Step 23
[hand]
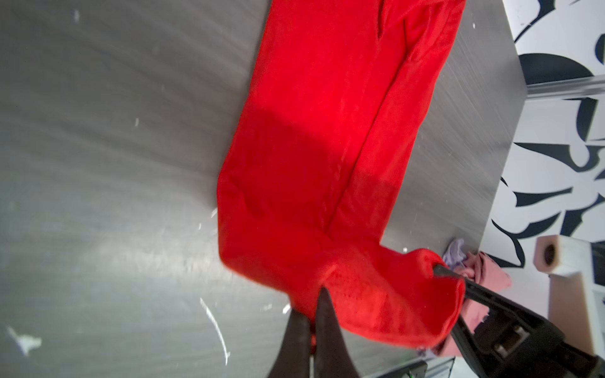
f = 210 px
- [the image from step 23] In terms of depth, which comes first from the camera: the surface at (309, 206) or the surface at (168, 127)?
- Out of the surface at (309, 206) and the surface at (168, 127), closest to the camera is the surface at (168, 127).
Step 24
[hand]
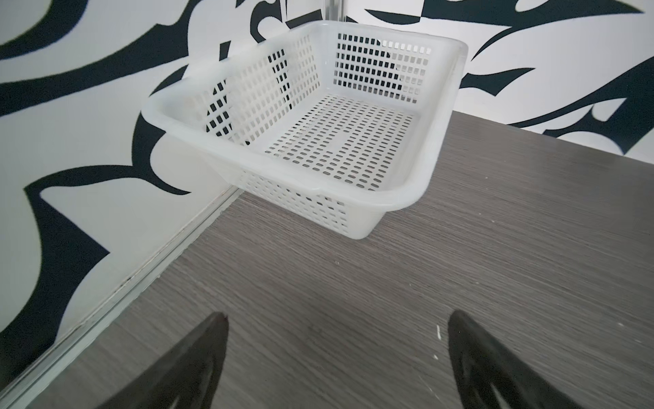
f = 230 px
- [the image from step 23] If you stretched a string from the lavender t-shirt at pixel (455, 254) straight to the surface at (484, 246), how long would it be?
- The lavender t-shirt at pixel (455, 254) and the surface at (484, 246) are 10.8 inches apart.
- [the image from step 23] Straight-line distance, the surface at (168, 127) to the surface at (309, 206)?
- The surface at (168, 127) and the surface at (309, 206) are 5.6 inches apart.
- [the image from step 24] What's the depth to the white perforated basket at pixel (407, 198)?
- The white perforated basket at pixel (407, 198) has a depth from the camera of 5.6 inches.
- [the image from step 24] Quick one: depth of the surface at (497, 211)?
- The range from the camera to the surface at (497, 211) is 11.1 inches.
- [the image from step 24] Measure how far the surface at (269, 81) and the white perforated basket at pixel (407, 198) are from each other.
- A string stretched from the surface at (269, 81) to the white perforated basket at pixel (407, 198) would measure 11.2 inches.
